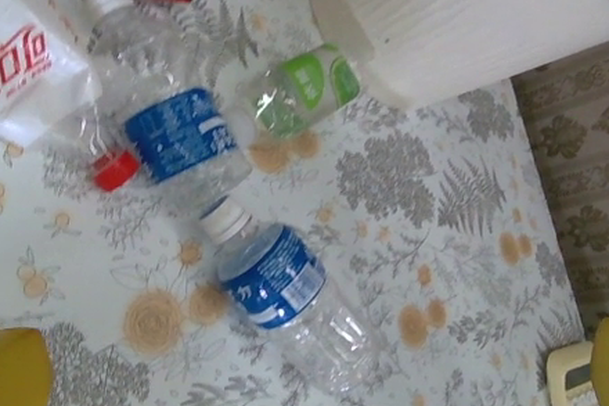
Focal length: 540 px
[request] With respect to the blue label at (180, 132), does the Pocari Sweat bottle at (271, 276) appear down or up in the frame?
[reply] down
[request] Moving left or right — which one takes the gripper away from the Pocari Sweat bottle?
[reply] right
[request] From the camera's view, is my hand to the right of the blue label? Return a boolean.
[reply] True
